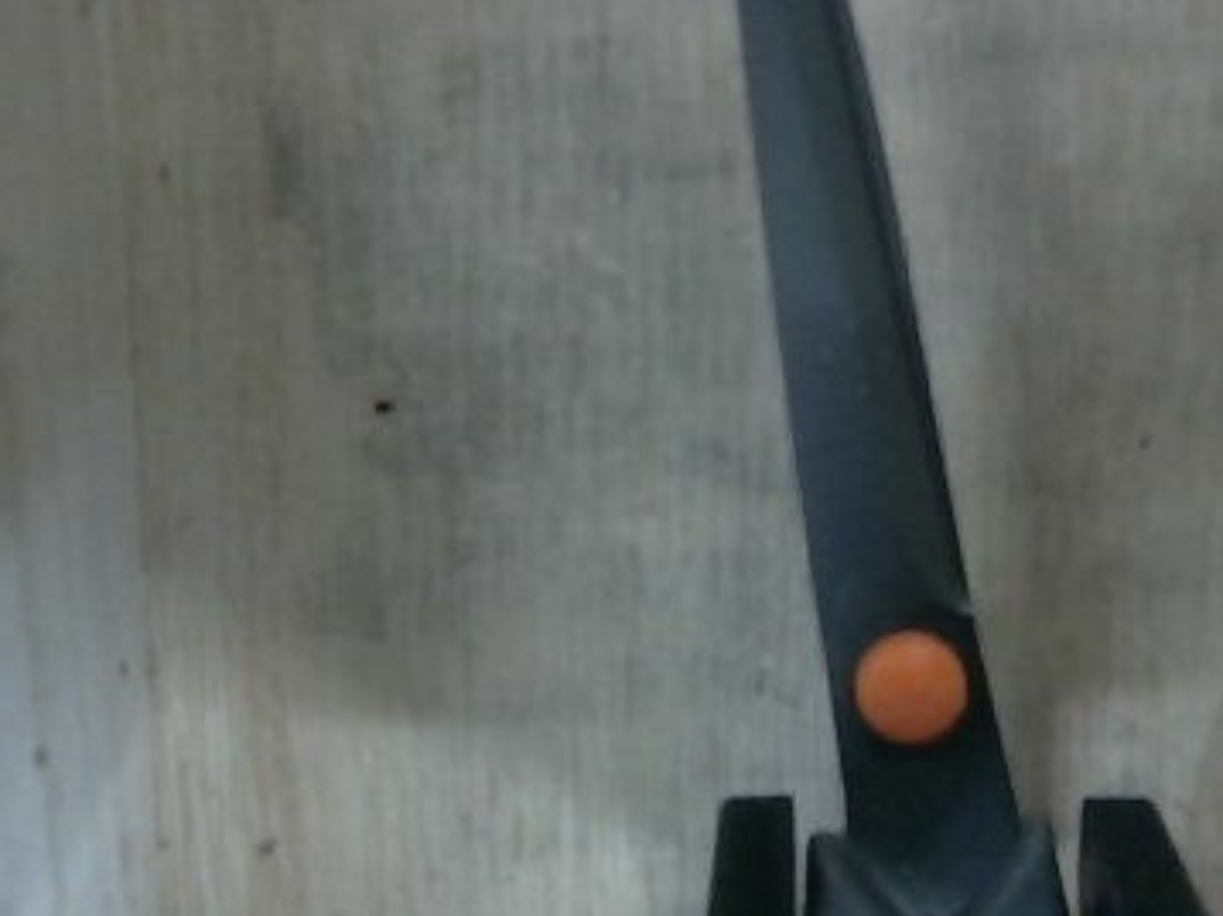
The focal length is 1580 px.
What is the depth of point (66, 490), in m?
0.141
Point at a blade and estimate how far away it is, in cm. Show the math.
Position in the image: (930, 811)
Edges: (779, 343), (909, 317)
Size in the image = √((909 − 779)² + (343 − 317)²) = 133 px
Actual size ≈ 1.2 cm
Depth = focal length × actual size ÷ size in the image = 1580 × 1.2 ÷ 133 = 14.3 cm
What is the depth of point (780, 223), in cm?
14.1
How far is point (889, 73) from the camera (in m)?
0.150
